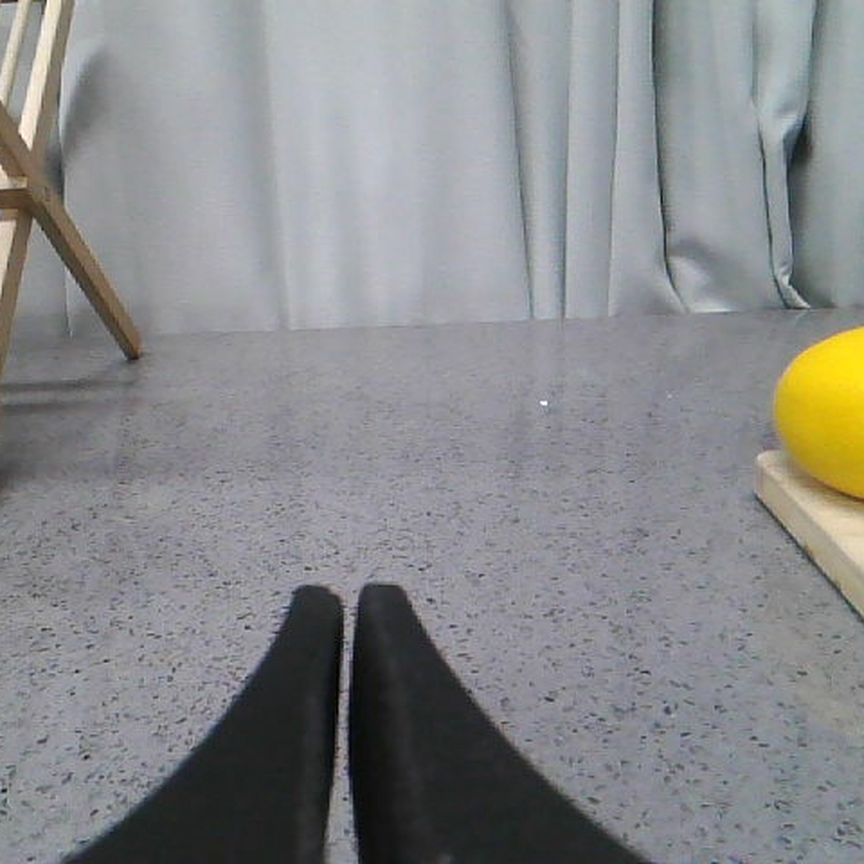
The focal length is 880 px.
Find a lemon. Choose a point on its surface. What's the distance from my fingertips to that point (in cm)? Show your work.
Where the fingertips would meet: pixel (347, 648), depth ≈ 11.6 cm
Lemon: pixel (850, 395), depth ≈ 31.3 cm
Forward = object depth − fingertip depth = 31.3 − 11.6 = 19.7 cm
Right of the fingertips ≈ 17.5 cm
Down from the fingertips ≈ -3.3 cm
Total distance = √(forward² + right² + down²) = √(19.7² + 17.5² + (-3.3)²) = 26.6 cm
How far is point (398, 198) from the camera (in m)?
0.69
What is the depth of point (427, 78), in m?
0.65
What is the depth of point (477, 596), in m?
0.32
